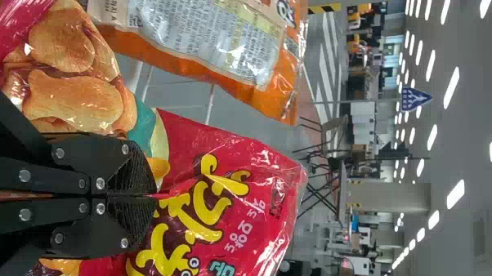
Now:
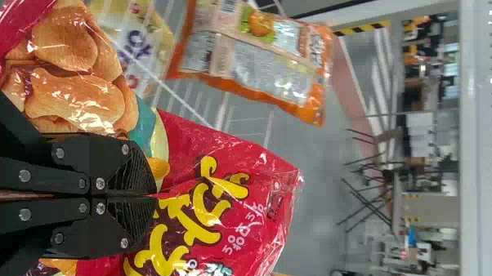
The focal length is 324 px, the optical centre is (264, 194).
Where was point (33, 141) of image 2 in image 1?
on the gripper
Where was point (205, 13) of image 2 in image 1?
out of view
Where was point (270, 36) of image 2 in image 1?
out of view
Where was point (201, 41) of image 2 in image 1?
out of view
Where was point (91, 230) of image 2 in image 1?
on the gripper
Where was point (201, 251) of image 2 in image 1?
moved
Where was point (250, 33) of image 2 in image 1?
out of view
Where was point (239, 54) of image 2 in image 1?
out of view
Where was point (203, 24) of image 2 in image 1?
out of view
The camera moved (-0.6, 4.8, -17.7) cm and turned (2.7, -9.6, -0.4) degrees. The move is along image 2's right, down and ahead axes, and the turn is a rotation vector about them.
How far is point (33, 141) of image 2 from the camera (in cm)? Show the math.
In image 1: it moves with the camera, so can't triangulate
Depth by eye ≈ 10.4 cm
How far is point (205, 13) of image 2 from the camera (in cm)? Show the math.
In image 1: out of view, so can't triangulate
Depth by eye ≈ 41.6 cm
